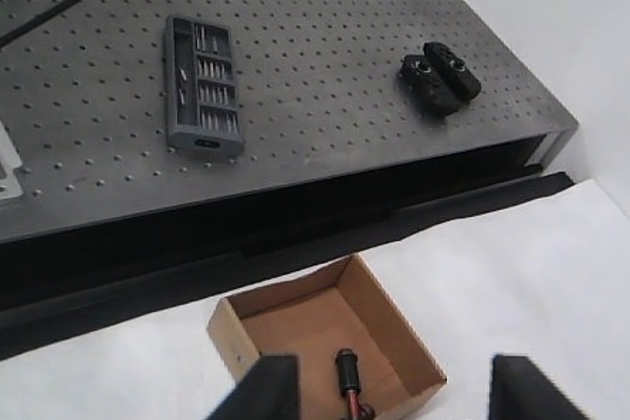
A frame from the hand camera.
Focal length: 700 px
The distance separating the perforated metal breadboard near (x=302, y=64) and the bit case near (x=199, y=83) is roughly 16 cm.
